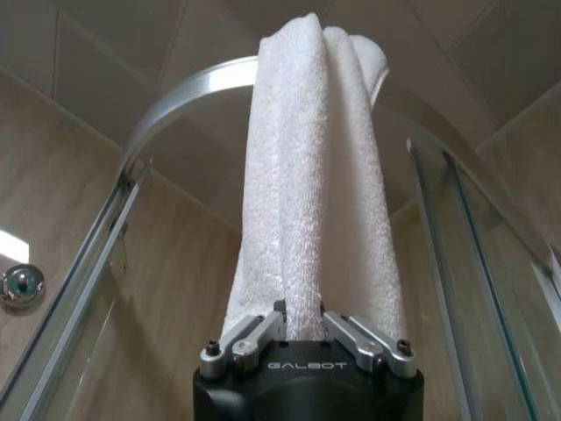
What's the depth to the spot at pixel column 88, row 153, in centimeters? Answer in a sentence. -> The distance from the camera to the spot at pixel column 88, row 153 is 100.4 cm.
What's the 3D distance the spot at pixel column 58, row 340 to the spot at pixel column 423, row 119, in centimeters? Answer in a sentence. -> The vector from the spot at pixel column 58, row 340 to the spot at pixel column 423, row 119 has a length of 61.8 cm.
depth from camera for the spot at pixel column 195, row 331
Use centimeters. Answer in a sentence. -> The distance between the camera and the spot at pixel column 195, row 331 comes out to 97.2 cm.
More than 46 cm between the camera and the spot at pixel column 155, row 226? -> Yes.
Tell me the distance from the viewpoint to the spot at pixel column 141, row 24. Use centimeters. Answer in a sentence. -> The spot at pixel column 141, row 24 is at a depth of 79.2 cm.
